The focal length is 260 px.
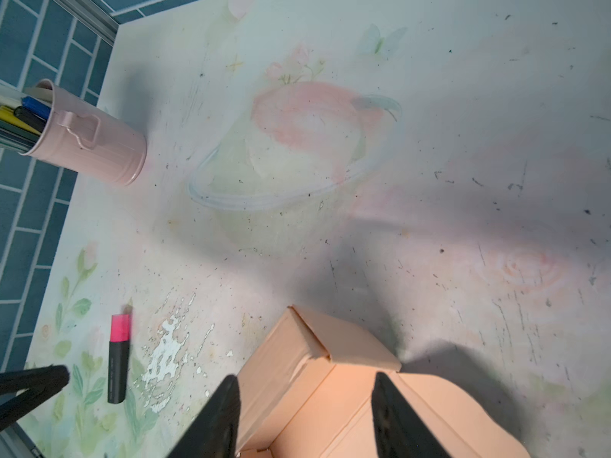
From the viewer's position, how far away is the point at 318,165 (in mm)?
285

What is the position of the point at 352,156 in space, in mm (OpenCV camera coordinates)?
(49, -70, 272)

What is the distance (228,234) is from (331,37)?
25.0 centimetres

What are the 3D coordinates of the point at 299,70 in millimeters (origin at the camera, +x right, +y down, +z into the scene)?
(-7, -181, 322)

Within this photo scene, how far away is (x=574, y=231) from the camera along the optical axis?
193 mm

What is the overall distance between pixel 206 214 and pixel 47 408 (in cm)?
40.0

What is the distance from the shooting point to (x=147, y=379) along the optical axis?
12.63 inches

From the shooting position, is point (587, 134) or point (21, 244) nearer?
point (587, 134)

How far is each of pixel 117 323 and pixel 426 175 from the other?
0.42 metres

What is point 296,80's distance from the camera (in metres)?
0.32

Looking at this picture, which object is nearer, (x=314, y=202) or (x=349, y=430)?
(x=349, y=430)

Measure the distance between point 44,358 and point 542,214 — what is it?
27.45 inches

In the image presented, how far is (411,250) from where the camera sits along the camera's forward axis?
0.761ft

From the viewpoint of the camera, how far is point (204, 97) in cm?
38.0

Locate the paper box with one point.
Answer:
[341, 349]

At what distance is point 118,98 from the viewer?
0.48 m

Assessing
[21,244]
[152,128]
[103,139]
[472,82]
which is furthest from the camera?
[21,244]

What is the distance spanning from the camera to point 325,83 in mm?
303
